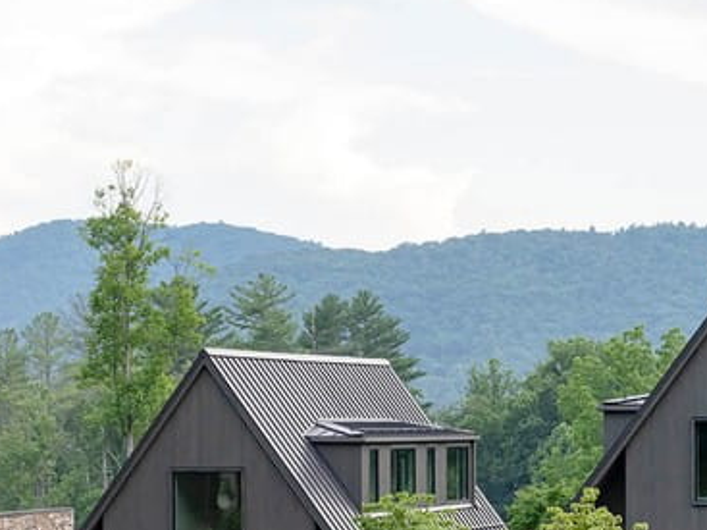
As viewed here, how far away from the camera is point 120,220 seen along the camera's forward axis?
48.2 metres

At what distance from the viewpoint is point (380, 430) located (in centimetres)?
3444

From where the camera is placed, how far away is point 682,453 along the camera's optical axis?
29.8 meters

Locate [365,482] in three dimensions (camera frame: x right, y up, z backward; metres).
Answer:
(0.20, -3.82, -32.83)

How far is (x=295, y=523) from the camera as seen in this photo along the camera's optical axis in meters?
31.9

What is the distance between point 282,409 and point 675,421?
7.47m

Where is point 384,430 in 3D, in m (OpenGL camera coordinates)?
(0.57, -3.06, -34.57)

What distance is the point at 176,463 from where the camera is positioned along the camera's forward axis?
108 ft

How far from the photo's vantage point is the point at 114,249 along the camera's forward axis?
4886 centimetres

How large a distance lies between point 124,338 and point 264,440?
17.4 metres

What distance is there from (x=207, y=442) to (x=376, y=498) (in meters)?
3.18

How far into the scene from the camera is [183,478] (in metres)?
33.1

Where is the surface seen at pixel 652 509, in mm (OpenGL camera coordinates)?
(4802, -3933, -29829)

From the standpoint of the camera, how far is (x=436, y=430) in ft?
119

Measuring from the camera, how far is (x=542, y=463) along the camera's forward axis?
236ft

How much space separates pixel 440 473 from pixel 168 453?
5.76 m
